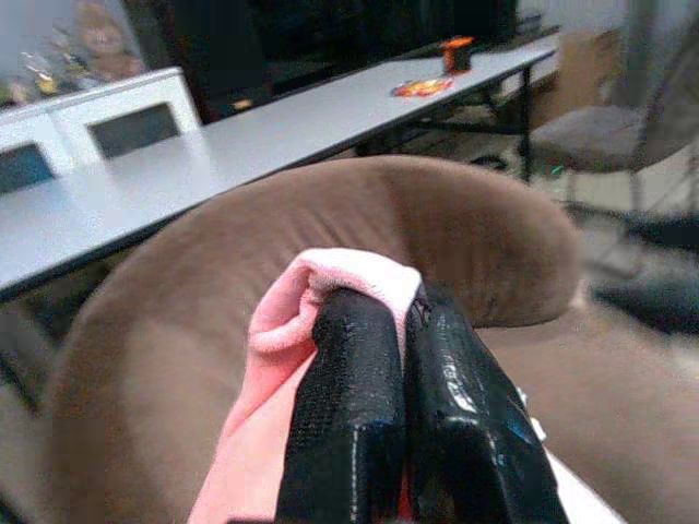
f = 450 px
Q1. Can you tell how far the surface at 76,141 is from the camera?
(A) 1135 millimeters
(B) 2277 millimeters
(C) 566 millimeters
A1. A

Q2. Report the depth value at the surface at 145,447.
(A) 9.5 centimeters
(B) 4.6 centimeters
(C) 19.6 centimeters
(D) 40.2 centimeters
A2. D

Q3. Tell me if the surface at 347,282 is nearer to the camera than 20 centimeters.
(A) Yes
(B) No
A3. A

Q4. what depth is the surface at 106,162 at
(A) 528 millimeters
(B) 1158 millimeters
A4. B

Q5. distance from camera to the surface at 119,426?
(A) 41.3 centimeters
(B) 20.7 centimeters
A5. A

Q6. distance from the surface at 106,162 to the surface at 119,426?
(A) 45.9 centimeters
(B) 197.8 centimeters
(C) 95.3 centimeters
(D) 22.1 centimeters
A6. C

